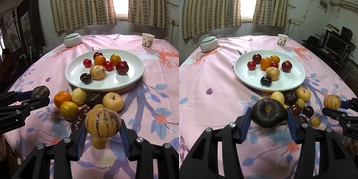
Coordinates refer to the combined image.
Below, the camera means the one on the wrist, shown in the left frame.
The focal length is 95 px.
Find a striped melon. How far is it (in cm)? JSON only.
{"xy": [102, 122], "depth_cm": 9.3}
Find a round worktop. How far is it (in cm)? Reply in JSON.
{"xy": [174, 83], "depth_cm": 23.9}
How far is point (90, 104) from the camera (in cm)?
20.2
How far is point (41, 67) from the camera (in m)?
0.418
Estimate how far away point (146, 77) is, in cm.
27.5
